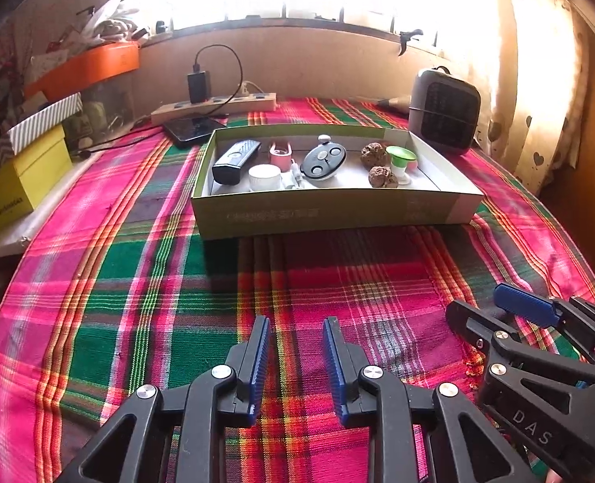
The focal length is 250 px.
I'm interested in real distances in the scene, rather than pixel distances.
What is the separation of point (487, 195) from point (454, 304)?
23.0 centimetres

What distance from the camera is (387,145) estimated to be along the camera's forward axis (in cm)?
28.1

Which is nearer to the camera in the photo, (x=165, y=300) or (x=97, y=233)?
(x=165, y=300)

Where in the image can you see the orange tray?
(92, 66)

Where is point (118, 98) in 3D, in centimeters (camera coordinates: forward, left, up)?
(40.4, 41.4, 34.6)

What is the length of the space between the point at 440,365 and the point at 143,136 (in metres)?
0.510

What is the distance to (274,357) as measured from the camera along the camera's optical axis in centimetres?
11.5

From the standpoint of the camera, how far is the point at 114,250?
0.163 m

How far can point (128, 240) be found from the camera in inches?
6.74

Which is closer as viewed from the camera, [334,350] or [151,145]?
[334,350]

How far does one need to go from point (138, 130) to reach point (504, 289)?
1.944 ft

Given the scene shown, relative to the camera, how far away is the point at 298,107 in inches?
18.60

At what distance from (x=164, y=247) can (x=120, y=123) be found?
1.663 ft

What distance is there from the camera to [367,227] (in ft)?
0.613

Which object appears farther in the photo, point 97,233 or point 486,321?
point 97,233

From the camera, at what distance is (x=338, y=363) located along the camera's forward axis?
8.1cm

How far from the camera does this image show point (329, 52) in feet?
1.621

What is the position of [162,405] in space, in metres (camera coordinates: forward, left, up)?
(0.058, 0.043, -0.051)

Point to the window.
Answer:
(296,0)
